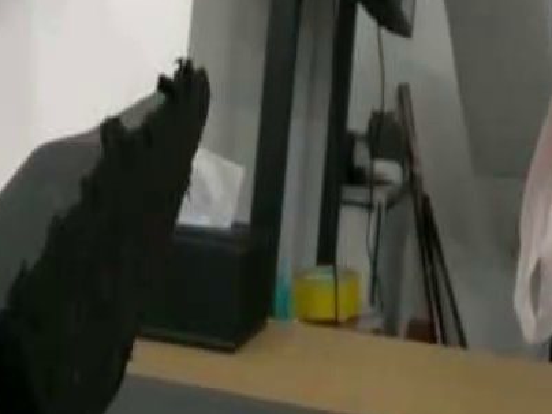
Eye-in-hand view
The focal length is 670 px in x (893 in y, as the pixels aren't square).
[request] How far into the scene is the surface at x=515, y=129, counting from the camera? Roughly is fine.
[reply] 194cm
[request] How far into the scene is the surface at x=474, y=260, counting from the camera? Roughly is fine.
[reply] 299cm
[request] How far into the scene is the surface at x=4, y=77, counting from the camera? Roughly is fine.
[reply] 102cm
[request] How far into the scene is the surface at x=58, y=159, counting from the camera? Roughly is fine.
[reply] 10cm
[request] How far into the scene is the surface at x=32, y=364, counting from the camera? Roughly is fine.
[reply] 9cm
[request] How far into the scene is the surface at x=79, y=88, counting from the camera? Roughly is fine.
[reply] 99cm
